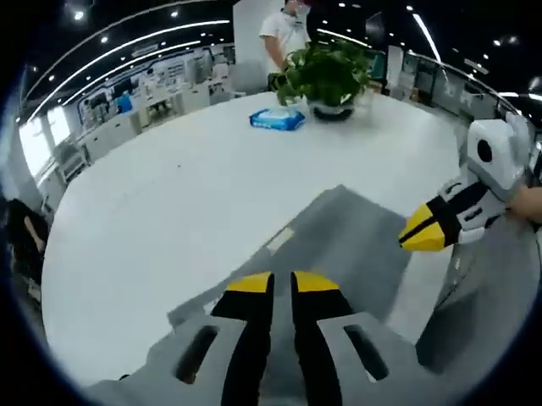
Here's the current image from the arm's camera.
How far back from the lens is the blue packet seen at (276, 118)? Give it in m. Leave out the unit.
0.540

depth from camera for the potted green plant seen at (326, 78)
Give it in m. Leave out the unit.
0.477

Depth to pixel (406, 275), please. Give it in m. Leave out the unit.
0.194

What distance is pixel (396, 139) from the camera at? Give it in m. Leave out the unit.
0.520

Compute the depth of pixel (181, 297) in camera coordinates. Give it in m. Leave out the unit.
0.190

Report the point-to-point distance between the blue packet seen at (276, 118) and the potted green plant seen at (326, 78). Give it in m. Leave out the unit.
0.222

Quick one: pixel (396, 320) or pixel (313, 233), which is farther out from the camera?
pixel (313, 233)

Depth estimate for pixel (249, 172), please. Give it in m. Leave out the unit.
0.386

